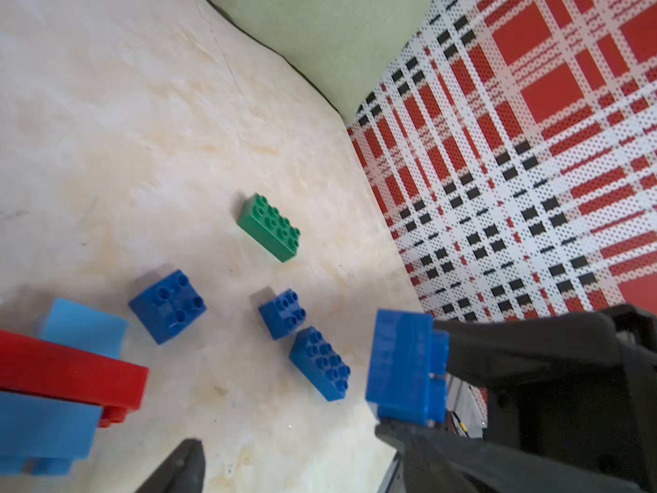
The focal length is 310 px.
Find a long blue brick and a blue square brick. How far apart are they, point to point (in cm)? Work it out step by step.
Long blue brick: pixel (320, 365), depth ≈ 28.1 cm
Blue square brick: pixel (404, 367), depth ≈ 10.4 cm
Offset across the image ≈ 5.0 cm
Depth offset = 28.1 - 10.4 = 17.7 cm
Straight-line distance = sqrt(offset across the image^2 + depth offset^2) = sqrt(5.0^2 + 17.7^2) = 18.4 cm
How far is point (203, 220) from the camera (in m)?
0.265
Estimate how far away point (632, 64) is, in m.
0.501
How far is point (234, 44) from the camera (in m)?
0.420
